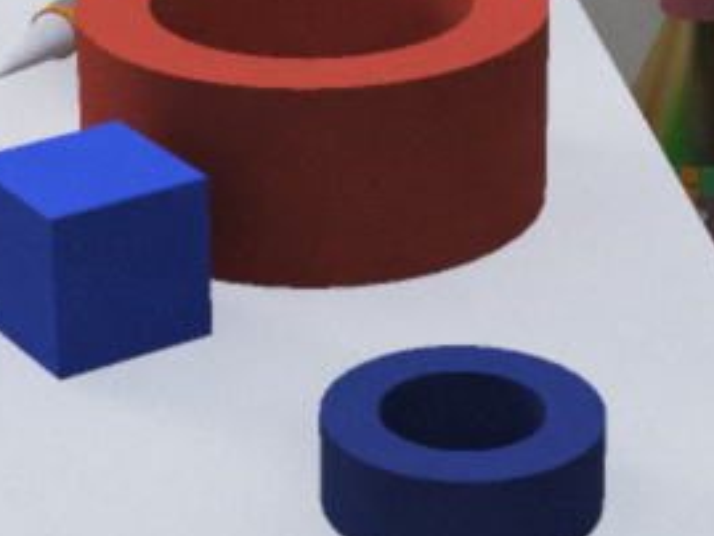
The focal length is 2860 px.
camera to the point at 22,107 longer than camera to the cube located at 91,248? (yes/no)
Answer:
Yes
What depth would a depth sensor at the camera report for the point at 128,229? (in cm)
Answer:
59.3 centimeters
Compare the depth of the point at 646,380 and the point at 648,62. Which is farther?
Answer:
The point at 648,62
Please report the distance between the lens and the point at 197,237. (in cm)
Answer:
60.4 centimeters
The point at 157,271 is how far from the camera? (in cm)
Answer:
60.1 centimeters
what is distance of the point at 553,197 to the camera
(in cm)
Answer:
68.0 centimeters
